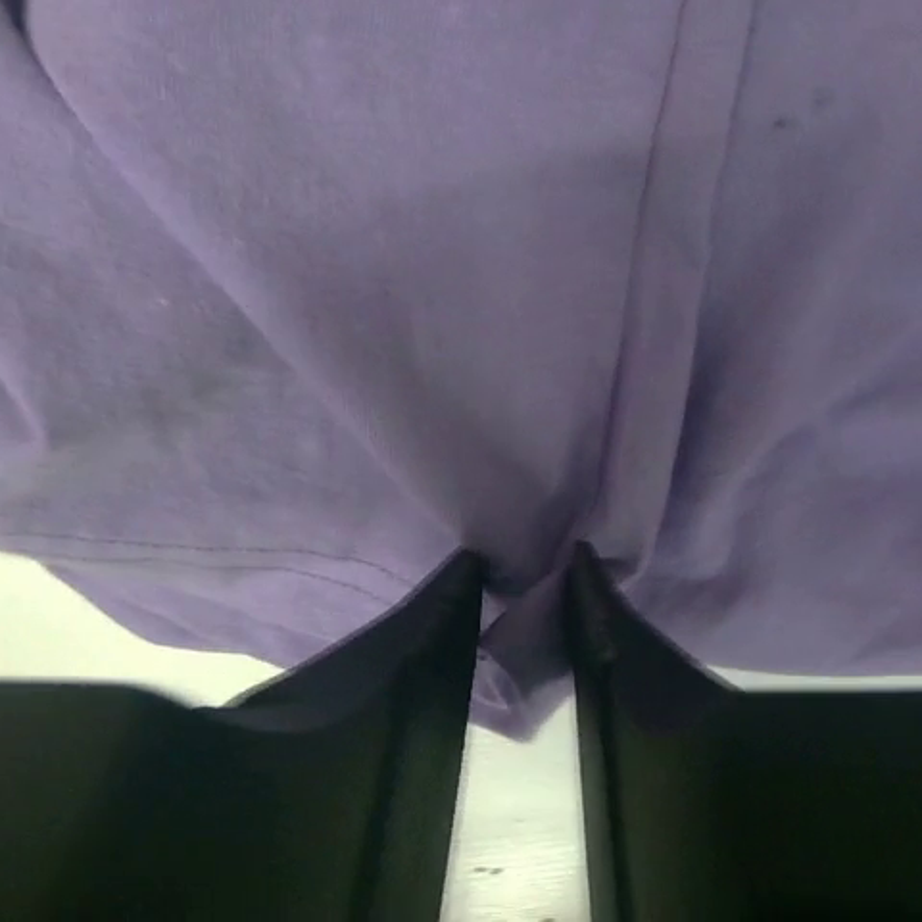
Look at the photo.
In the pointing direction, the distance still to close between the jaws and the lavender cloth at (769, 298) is 0.033 metres.
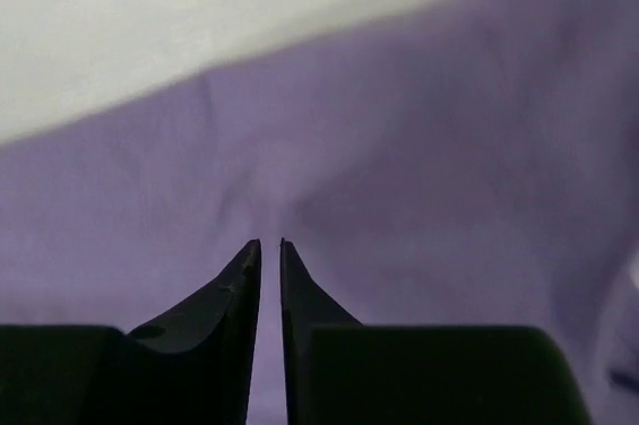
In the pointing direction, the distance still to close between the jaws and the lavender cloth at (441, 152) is 0.021 metres.
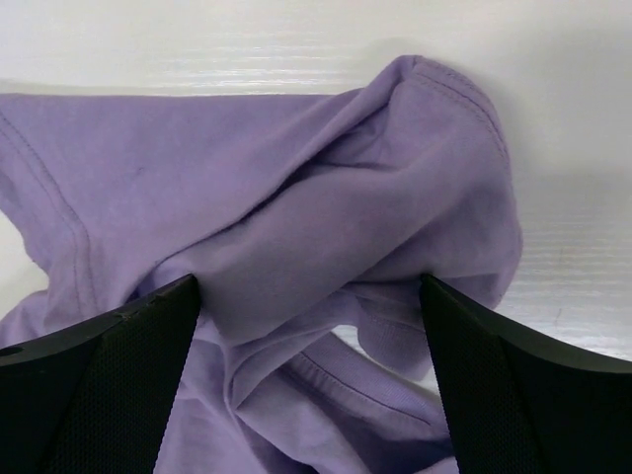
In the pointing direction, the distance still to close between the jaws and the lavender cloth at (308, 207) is 0.019 metres.
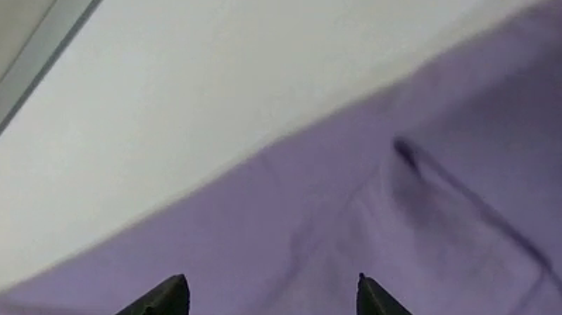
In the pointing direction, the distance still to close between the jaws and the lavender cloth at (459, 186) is 0.058 metres.
